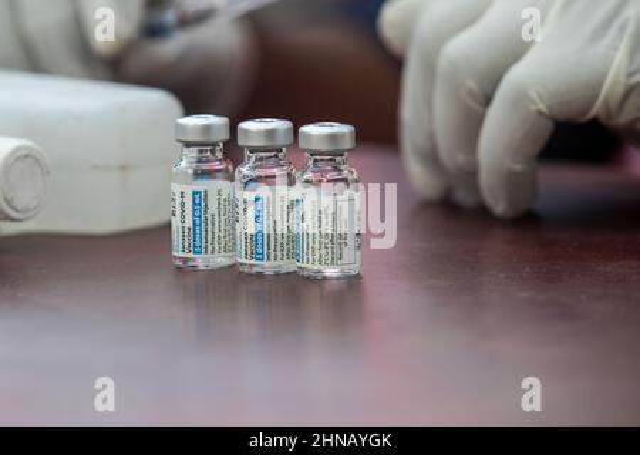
- width (the covid-19 vaccine vial at pixel <202, 195>): 1.6 centimeters
- the covid-19 vaccine vial at pixel <202, 195> length: 3.9 centimeters
- estimated depth of the vial neck at pixel <204, 152>: 46.3 centimeters
